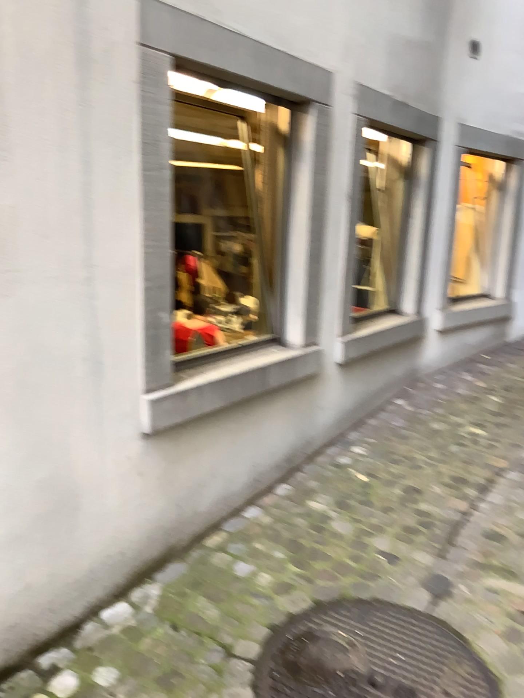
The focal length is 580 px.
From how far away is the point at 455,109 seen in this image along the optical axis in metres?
3.81

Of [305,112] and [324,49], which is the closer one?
[324,49]

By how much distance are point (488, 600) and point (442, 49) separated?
10.2 ft

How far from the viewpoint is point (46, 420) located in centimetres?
175

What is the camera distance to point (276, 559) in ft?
7.73

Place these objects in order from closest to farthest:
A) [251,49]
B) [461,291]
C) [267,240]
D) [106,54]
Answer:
[106,54], [251,49], [267,240], [461,291]

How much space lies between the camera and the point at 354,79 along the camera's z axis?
2787 mm

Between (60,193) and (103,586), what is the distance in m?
1.32

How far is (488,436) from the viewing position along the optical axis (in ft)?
11.3

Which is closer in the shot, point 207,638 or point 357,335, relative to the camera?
point 207,638

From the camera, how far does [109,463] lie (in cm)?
196

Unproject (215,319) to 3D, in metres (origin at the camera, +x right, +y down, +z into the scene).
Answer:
(-0.35, -0.17, 4.46)

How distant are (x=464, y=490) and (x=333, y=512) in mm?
686

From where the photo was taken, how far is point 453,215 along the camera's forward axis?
4.03 m

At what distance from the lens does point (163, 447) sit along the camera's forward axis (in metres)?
2.16

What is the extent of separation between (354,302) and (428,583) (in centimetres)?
150

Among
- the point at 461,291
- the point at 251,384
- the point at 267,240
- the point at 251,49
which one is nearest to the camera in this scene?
the point at 251,49

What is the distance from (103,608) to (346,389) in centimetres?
169

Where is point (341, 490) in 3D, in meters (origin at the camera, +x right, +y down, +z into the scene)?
(0.39, 0.73, 2.85)

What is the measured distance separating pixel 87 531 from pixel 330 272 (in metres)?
1.63

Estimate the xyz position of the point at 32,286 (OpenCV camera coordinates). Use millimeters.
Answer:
(-645, -156, 1647)

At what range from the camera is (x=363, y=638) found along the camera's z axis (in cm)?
195

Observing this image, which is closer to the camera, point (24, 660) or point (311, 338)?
point (24, 660)
